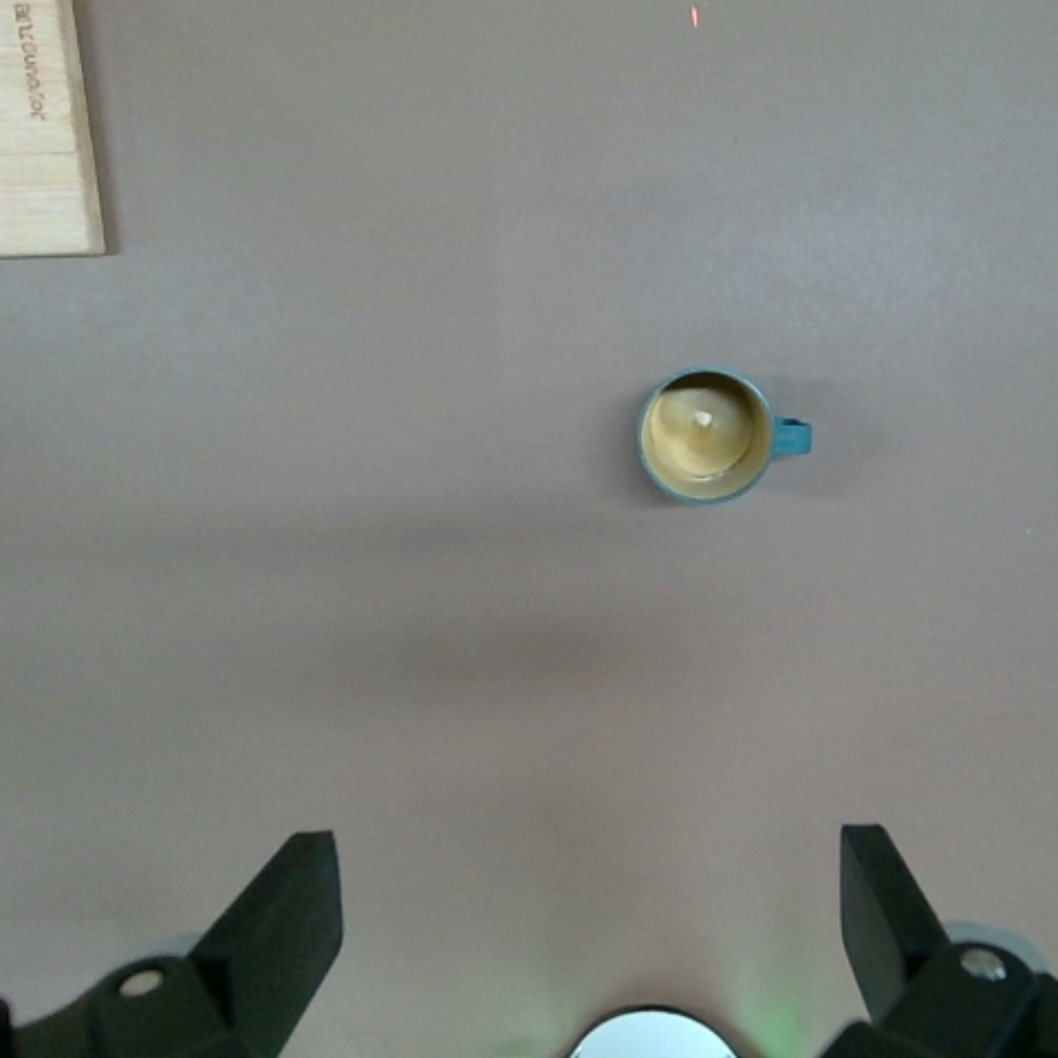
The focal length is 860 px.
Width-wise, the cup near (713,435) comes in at 9 cm.
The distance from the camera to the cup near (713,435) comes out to 59 cm.
